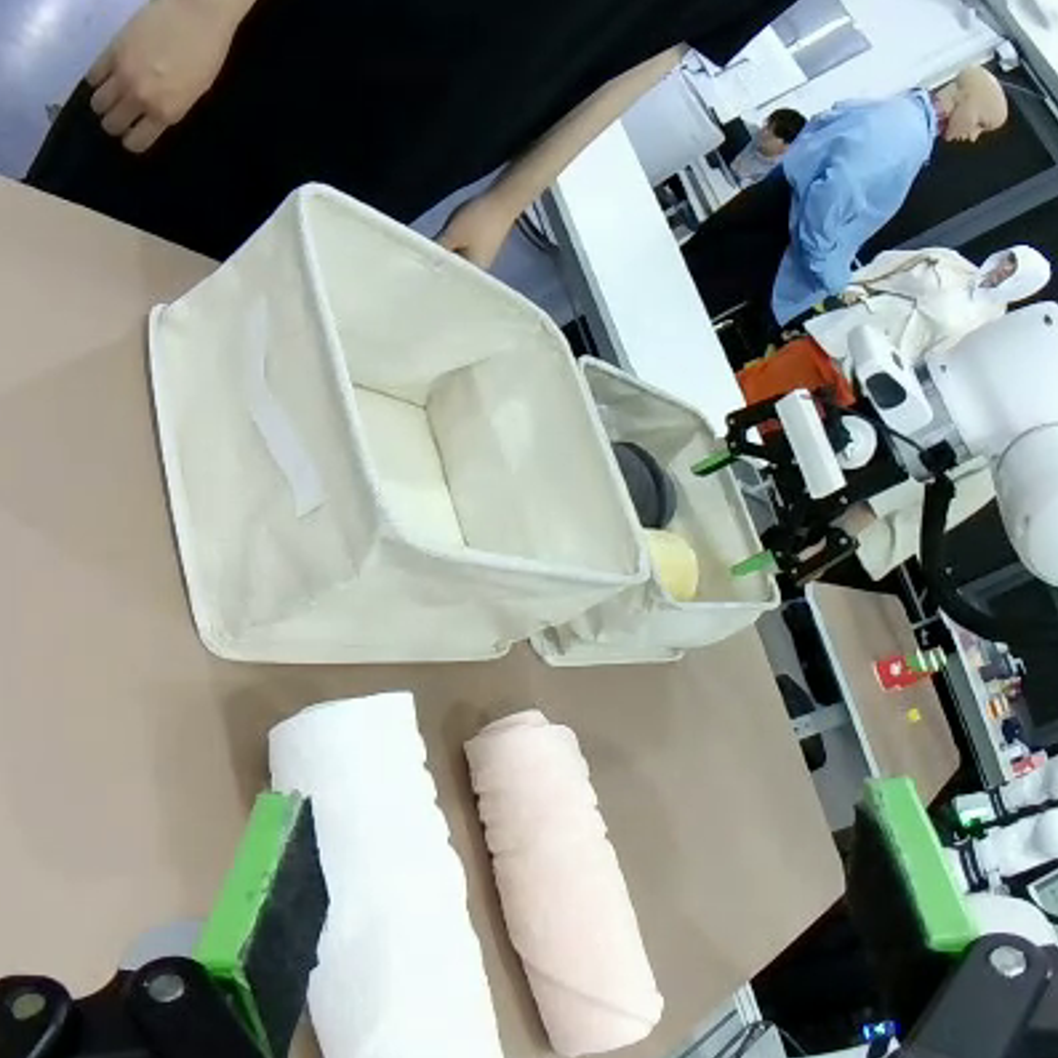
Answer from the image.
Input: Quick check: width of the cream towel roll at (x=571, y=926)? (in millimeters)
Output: 74mm
